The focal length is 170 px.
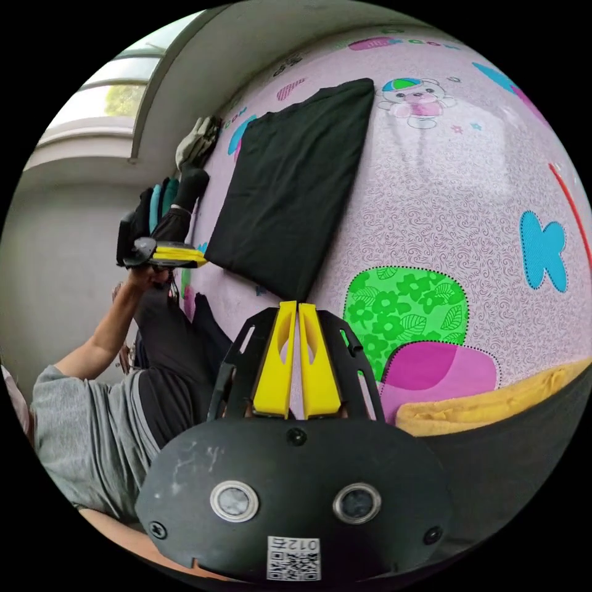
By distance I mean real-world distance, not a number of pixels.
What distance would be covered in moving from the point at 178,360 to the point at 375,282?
52.9 cm

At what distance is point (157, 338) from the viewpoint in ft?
1.378

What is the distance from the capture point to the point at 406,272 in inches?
6.64

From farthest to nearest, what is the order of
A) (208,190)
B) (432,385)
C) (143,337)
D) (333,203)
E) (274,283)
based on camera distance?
(208,190) > (143,337) > (274,283) > (333,203) > (432,385)

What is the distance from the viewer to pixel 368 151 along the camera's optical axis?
0.574ft

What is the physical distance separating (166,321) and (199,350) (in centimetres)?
14.4

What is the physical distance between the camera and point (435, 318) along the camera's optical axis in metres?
0.150

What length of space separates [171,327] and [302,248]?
48.1cm

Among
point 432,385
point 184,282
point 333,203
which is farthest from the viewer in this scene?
point 184,282

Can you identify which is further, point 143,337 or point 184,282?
point 184,282

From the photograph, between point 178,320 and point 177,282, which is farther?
point 177,282

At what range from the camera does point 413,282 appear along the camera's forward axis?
164 millimetres

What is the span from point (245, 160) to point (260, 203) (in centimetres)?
16.3

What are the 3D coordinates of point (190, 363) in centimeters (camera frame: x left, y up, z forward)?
(30.9, -18.1, 42.1)

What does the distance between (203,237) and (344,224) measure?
507mm

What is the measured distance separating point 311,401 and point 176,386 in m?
0.451

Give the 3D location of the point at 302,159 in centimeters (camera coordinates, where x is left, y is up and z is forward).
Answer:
(-0.7, 21.8, 21.5)

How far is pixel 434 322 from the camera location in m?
0.151

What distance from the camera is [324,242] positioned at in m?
0.217

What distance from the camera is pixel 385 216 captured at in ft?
0.580

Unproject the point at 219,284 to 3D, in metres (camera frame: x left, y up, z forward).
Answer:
(0.207, 0.043, 0.431)

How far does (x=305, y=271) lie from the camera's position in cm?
23.0

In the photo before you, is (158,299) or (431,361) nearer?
(431,361)
